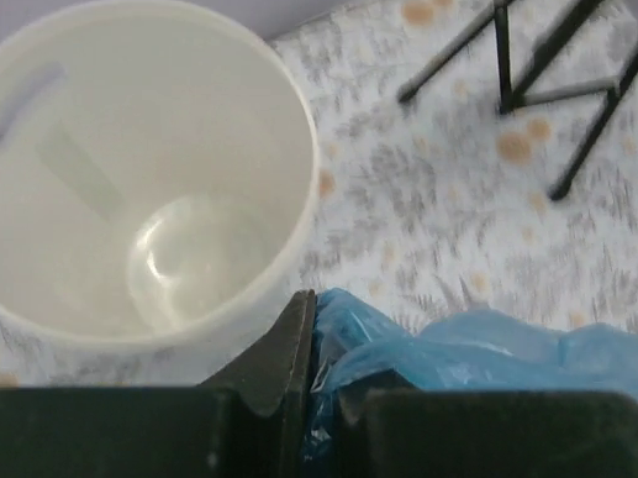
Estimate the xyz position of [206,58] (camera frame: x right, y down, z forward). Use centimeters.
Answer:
(-6.9, -11.1, 30.0)

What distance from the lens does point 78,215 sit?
1.220ft

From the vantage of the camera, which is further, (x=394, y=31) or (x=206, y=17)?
(x=394, y=31)

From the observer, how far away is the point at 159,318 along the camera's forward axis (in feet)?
1.513

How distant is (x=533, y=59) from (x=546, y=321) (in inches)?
10.14

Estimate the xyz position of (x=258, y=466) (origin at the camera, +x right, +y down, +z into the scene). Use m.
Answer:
(-0.006, 0.022, 0.046)

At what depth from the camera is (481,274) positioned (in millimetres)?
496

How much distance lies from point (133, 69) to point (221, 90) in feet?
0.189

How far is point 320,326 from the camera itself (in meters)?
0.113

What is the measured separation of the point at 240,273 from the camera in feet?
1.576

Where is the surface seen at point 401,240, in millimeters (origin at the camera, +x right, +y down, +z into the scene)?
(86, 1, 502)

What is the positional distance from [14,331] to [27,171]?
21.9 centimetres

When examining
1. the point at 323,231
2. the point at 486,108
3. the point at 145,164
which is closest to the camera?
the point at 145,164

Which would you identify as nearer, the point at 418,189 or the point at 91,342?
the point at 91,342

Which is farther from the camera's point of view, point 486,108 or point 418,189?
point 486,108

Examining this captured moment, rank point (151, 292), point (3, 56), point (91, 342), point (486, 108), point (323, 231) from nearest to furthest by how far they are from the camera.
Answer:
point (91, 342) → point (3, 56) → point (151, 292) → point (323, 231) → point (486, 108)

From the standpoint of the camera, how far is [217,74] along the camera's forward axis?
308 mm

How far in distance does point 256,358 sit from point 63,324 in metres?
0.191

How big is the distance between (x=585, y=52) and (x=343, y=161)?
1.112 feet

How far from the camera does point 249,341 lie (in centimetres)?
46.1

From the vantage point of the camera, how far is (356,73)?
1.836 feet

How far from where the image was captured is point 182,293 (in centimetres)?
47.1

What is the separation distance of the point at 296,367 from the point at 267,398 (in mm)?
16
